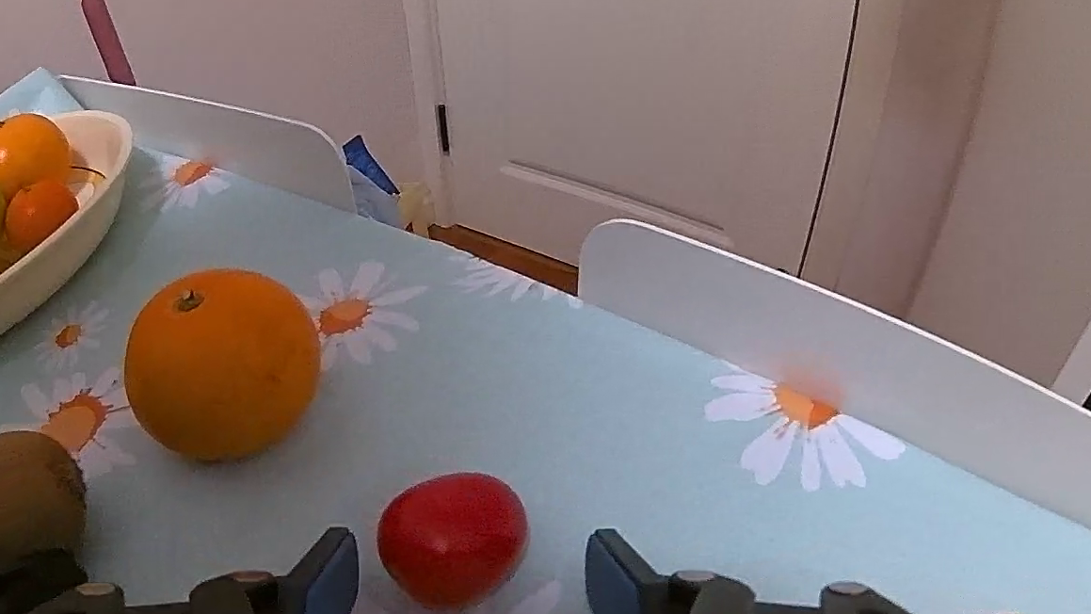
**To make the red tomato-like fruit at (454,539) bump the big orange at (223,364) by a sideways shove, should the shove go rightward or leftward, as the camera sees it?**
Leftward.

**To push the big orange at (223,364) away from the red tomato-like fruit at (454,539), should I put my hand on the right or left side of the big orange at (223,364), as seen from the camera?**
Right.

